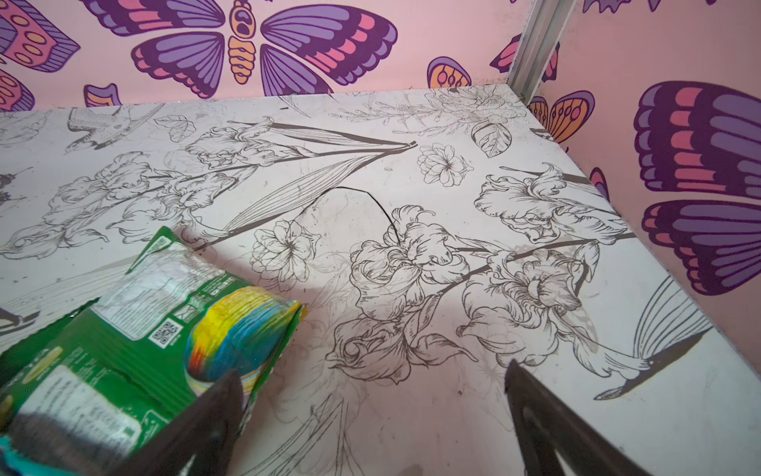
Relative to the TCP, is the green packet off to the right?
no
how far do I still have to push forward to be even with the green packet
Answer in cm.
5
